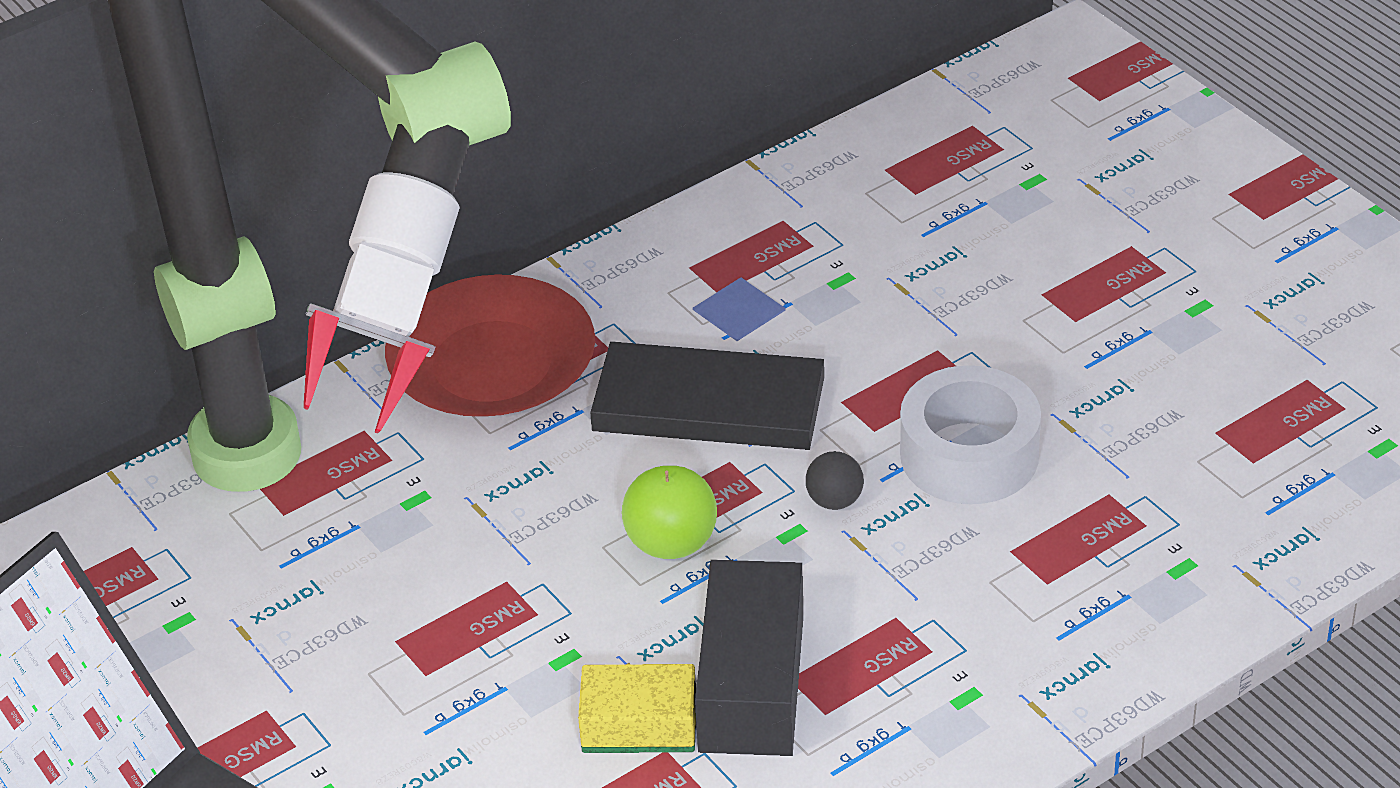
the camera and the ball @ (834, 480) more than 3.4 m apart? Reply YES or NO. NO
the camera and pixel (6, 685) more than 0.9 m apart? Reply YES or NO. YES
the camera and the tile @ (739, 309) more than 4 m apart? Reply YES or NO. NO
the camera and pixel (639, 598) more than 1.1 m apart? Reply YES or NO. YES
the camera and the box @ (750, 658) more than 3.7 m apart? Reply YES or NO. NO
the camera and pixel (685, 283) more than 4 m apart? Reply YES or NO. NO
